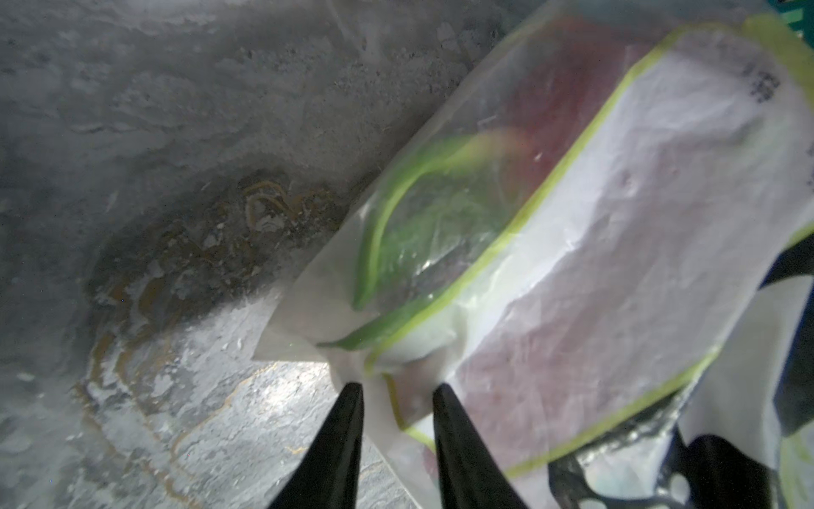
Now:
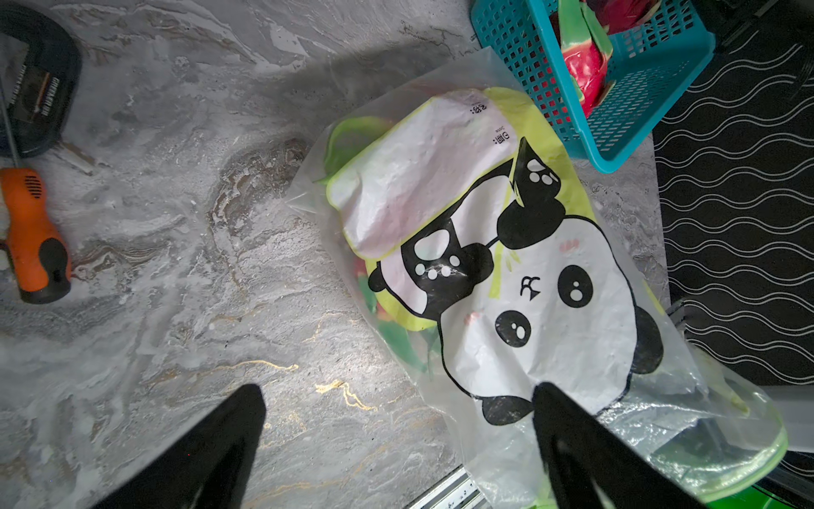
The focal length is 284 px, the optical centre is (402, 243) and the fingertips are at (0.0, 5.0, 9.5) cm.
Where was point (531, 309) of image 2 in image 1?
out of view
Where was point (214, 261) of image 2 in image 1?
[117, 480]
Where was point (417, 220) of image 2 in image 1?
[594, 406]
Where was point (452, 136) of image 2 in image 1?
[691, 174]
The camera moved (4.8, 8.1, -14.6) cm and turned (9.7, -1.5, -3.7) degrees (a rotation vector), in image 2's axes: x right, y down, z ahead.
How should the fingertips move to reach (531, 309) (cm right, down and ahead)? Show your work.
In image 1: out of view, so can't triangulate
Depth: about 21.5 cm
Right of the camera: about 9.8 cm
Down from the camera: about 4.7 cm
Offset = (right, down, depth) - fingertips = (9.8, 4.7, 21.5) - (0.0, 5.0, 9.5) = (9.8, -0.3, 12.0) cm
If I closed now, would that point be between the fingertips? no
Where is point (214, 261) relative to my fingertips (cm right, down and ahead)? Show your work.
In image 1: (117, 480)
Lens distortion: small
With the camera's turn undone = (117, 480) rotated by (-9.7, 1.5, 3.7) degrees = (67, 543)
Shift in y = 543 - 261 = 282 px
Pixels from centre = 543 - 243 = 300 px
Depth = (focal length * move down - pixels from centre * move ahead) / shift = (284 * 8.1 - 300 * (-14.6)) / 282 = (2300.4 - (-4380)) / 282 = 6680.4 / 282 = 23.7 cm
Right of the camera = (x - centre x) * depth / focal length = (214 - 402) * 23.7 / 284 = -15.7 cm
Down from the camera = (y - centre y) * depth / focal length = (261 - 243) * 23.7 / 284 = 1.5 cm
Offset = (right, down, depth) - fingertips = (-15.7, 1.5, 23.7) - (0.0, 5.0, 9.5) = (-15.7, -3.5, 14.2) cm
If I closed now, would that point be between the fingertips? no
